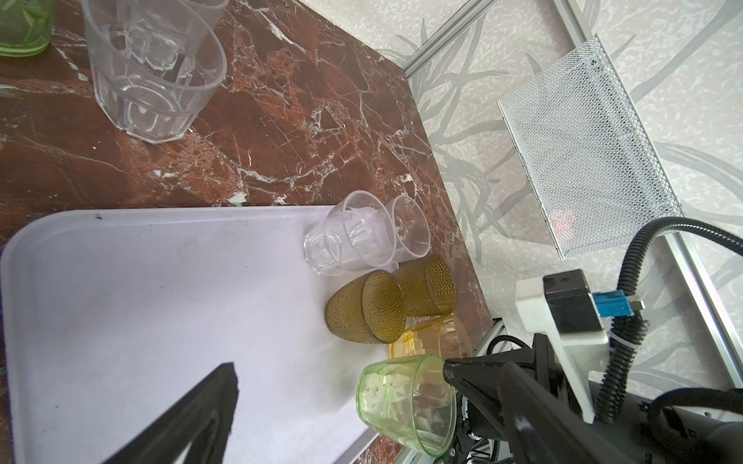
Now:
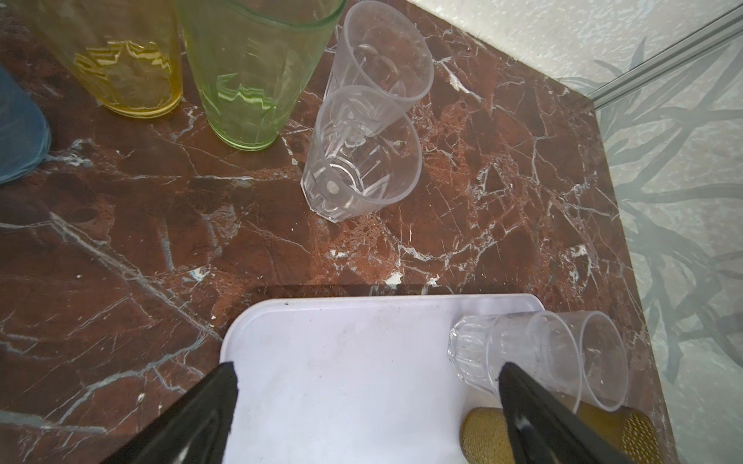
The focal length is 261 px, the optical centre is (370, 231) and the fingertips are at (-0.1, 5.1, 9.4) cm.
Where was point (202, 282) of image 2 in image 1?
out of view
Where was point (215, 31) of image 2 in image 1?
out of view
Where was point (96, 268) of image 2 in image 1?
out of view
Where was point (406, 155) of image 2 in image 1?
[214, 70]
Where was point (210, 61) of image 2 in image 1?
out of view
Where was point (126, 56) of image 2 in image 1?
out of view
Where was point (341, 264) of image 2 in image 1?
[171, 184]
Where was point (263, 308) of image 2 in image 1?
[63, 223]
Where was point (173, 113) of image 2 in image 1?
out of view
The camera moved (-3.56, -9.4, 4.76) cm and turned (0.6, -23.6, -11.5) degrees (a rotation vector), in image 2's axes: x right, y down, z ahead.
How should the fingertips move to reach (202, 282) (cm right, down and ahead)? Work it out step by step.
In image 1: out of view, so can't triangulate
Depth by eye ≈ 19.8 cm
Right of the camera ≈ -12.7 cm
Down from the camera ≈ 3.7 cm
Offset = (right, down, depth) - fingertips = (-12.7, 3.7, 19.8) - (-0.1, 5.1, 9.4) = (-12.6, -1.4, 10.4) cm
Between the fingers? no
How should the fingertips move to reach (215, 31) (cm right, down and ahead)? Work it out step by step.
In image 1: out of view, so can't triangulate
Depth by eye ≈ 11.9 cm
Right of the camera ≈ -7.1 cm
Down from the camera ≈ -8.5 cm
Offset = (right, down, depth) - fingertips = (-7.1, -8.5, 11.9) - (-0.1, 5.1, 9.4) = (-7.0, -13.6, 2.5) cm
Between the fingers? no
